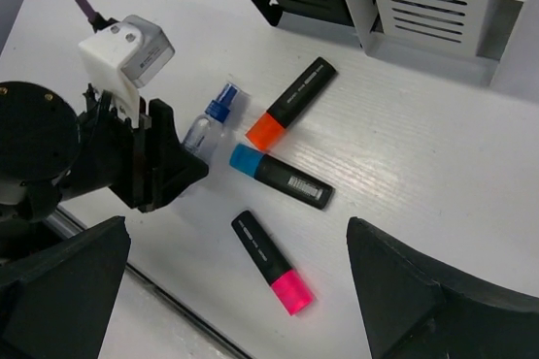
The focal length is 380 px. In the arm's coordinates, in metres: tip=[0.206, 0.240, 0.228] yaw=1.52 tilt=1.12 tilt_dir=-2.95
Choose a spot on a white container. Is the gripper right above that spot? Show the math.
White container: at (457, 15)
Going straight down, the gripper lands at: (356, 241)
Offset right in the image ≈ 0.092 m
Offset up in the image ≈ 0.140 m
Image right, in the arm's axes = (cos(yaw), sin(yaw)) = (cos(1.52), sin(1.52)) = (0.051, 0.999)
Image up, in the arm's axes = (-sin(yaw), cos(yaw)) = (-0.999, 0.051)
Move = offset right × image right + offset up × image up = 0.092 × (0.051, 0.999) + 0.140 × (-0.999, 0.051) = (-0.135, 0.099) m
Target = tip + move = (0.206, 0.240) + (-0.135, 0.099) = (0.071, 0.339) m
Length of the move = √((-0.135)² + 0.099²) = 0.167 m
Lined up (within 0.02 m)? 0.167 ≥ 0.02, so no
